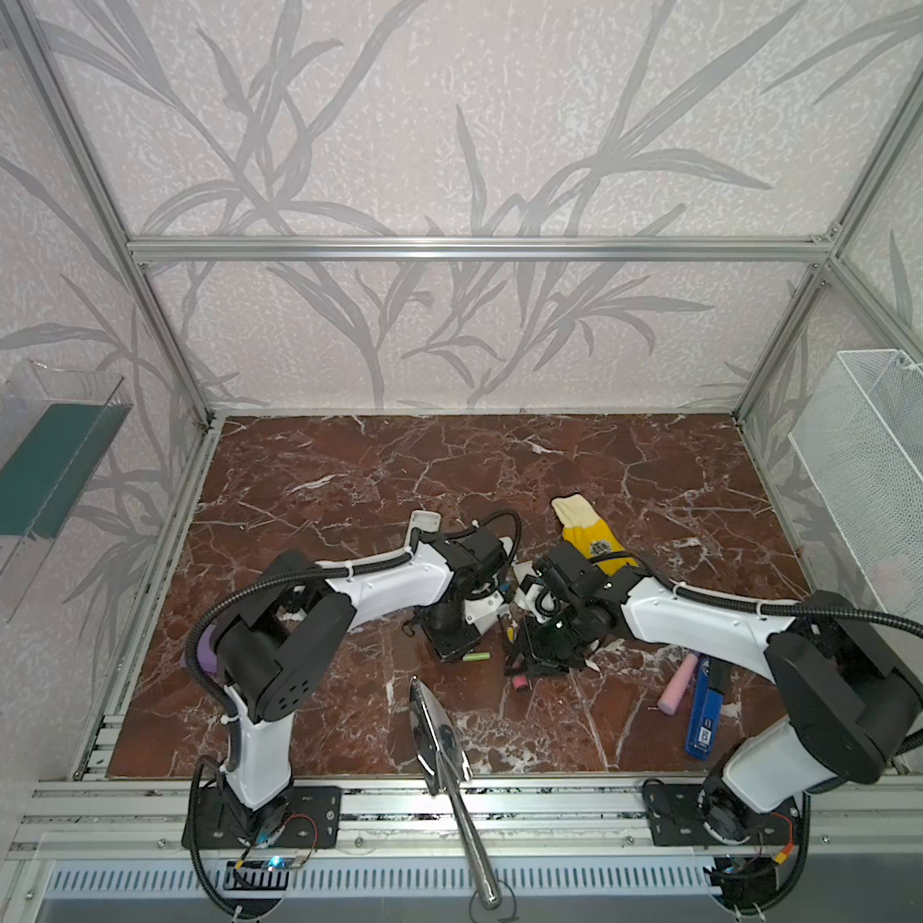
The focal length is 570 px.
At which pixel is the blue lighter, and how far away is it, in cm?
(705, 709), 80.8 cm
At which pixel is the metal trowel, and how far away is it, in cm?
(442, 758), 80.8 cm
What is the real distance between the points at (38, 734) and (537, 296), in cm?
106.0
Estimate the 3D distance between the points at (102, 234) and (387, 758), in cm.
93.6
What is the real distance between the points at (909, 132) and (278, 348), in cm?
109.8
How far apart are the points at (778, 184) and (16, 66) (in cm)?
111.8
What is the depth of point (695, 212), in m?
0.95
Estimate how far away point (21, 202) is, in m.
0.76
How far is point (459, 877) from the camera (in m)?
0.72
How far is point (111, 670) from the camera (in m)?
0.94
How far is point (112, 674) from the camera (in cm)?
93.3
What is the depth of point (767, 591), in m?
0.98
